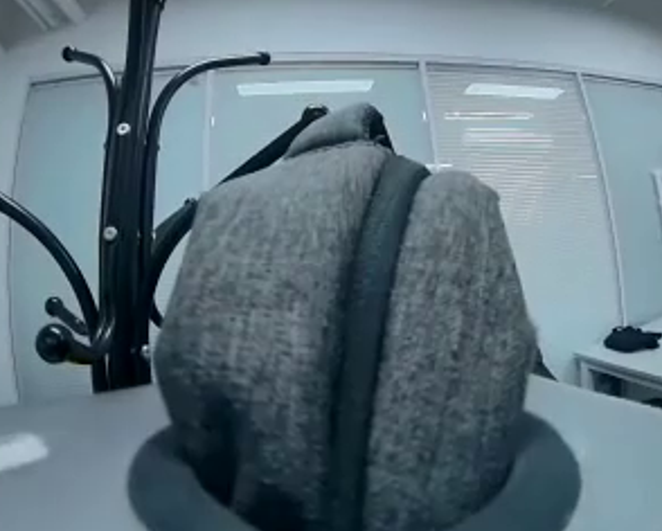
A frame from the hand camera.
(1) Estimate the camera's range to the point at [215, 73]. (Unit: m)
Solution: 1.400
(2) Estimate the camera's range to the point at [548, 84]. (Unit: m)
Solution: 1.483
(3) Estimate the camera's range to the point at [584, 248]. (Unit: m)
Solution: 1.519
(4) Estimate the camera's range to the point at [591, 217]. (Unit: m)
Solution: 1.520
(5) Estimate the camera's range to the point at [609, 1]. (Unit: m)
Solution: 1.444
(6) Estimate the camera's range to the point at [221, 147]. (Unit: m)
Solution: 1.422
